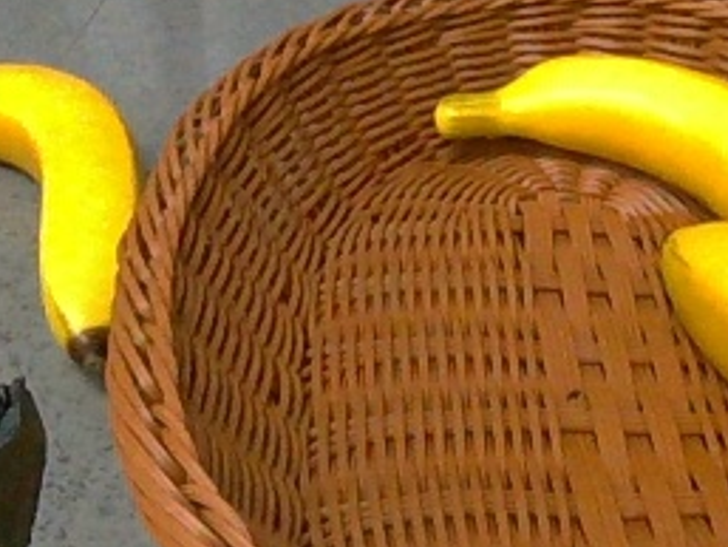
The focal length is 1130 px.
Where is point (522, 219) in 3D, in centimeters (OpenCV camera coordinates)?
(5.5, -1.9, 38.8)

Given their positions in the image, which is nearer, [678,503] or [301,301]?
[678,503]

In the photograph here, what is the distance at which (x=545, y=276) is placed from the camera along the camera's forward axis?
36.5 cm

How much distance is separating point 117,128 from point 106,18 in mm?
194

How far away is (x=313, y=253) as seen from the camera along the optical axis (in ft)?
1.225

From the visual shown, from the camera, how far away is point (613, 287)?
360 mm

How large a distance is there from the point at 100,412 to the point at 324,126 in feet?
0.411

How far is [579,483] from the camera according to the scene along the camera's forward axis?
11.57 inches

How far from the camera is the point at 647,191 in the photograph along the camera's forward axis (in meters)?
0.402

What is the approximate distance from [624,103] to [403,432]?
157 mm

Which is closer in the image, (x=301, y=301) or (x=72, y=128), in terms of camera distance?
(x=301, y=301)

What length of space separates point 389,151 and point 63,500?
17.4 centimetres

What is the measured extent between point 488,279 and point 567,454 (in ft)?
0.249

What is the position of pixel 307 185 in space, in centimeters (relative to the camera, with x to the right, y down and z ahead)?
(-1.9, -3.0, 38.2)

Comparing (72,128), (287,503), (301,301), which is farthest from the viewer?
(72,128)

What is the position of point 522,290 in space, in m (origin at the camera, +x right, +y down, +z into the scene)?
(0.050, 0.005, 0.358)

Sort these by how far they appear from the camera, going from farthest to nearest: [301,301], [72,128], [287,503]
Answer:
[72,128], [301,301], [287,503]

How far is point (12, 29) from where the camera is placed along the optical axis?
1.812ft

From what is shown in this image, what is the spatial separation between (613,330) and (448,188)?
90 mm

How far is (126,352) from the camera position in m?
0.254

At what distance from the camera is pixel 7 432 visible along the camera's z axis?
9.5 centimetres

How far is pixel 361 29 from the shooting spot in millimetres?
396
